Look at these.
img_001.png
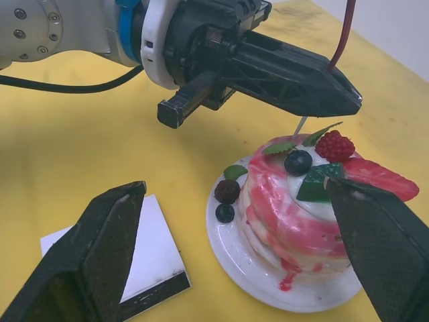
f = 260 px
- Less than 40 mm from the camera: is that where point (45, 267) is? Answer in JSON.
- {"answer": false}
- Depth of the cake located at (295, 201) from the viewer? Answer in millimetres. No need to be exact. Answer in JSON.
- {"answer_mm": 137}
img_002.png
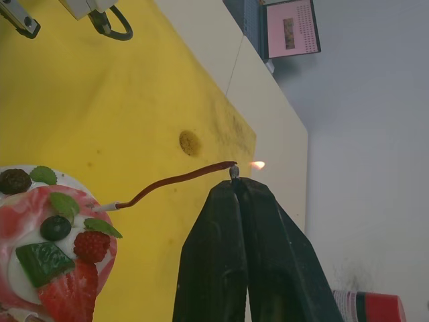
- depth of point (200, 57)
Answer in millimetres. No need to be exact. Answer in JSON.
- {"answer_mm": 467}
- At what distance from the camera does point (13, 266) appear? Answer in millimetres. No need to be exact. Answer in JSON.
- {"answer_mm": 136}
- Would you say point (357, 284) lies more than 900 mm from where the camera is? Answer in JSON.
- {"answer": false}
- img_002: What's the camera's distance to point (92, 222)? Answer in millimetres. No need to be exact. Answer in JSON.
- {"answer_mm": 167}
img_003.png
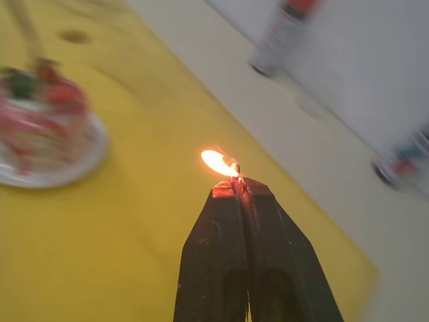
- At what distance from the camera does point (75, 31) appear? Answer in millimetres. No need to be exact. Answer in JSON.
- {"answer_mm": 425}
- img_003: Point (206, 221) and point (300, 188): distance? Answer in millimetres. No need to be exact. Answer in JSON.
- {"answer_mm": 338}
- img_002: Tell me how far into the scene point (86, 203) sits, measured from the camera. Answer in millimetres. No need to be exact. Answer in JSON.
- {"answer_mm": 178}
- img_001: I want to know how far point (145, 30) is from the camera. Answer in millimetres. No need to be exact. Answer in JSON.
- {"answer_mm": 141}
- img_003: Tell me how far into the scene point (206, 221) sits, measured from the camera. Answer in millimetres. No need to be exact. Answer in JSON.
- {"answer_mm": 70}
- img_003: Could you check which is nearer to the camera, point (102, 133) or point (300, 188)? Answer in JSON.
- {"answer": "point (102, 133)"}
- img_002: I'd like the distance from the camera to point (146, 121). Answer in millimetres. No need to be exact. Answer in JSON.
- {"answer_mm": 323}
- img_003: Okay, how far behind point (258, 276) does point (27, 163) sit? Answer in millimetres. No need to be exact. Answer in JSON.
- {"answer_mm": 172}
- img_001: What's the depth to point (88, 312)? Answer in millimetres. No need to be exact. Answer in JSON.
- {"answer_mm": 61}
